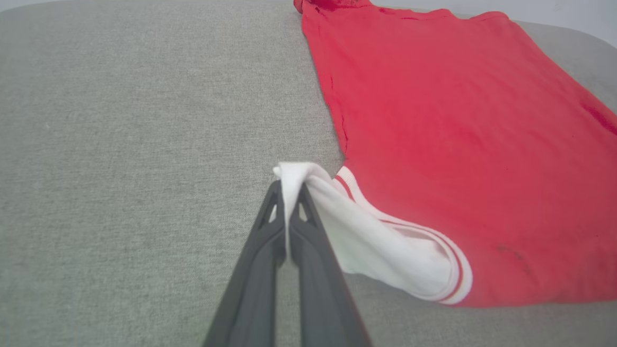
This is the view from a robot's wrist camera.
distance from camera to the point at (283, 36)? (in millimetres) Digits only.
297
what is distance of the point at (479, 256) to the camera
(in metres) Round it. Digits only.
0.18
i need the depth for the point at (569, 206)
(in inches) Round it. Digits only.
9
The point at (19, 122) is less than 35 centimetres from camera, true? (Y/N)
Y
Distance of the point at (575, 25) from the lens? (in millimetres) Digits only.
686
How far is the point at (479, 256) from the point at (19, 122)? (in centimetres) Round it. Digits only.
37
